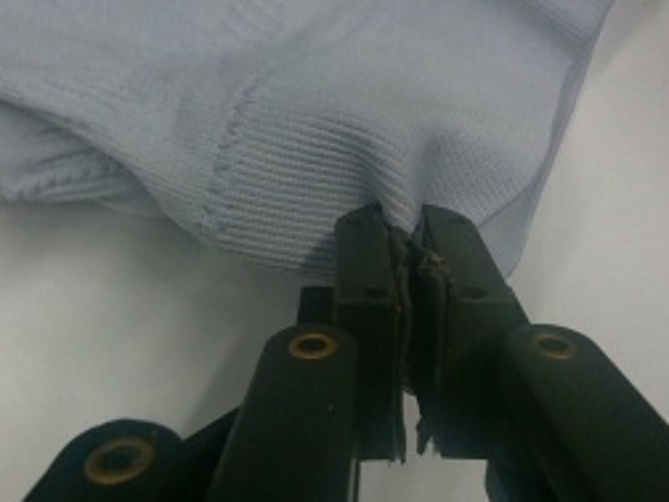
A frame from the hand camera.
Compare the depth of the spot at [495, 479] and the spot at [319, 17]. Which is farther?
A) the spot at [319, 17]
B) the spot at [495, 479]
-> A) the spot at [319, 17]
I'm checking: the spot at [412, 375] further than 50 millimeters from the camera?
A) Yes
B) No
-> A) Yes
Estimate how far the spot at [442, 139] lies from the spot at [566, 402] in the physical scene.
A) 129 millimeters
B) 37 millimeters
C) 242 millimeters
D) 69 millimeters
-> D) 69 millimeters
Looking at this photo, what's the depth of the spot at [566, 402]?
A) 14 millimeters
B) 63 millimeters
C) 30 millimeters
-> B) 63 millimeters
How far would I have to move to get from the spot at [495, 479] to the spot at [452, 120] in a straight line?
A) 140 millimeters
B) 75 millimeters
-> B) 75 millimeters
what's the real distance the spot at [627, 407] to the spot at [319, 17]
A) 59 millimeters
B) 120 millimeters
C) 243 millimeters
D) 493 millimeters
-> B) 120 millimeters
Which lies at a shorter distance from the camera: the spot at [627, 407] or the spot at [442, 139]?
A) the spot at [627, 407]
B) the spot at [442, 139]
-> A) the spot at [627, 407]
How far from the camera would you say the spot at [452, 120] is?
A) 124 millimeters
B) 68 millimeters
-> A) 124 millimeters
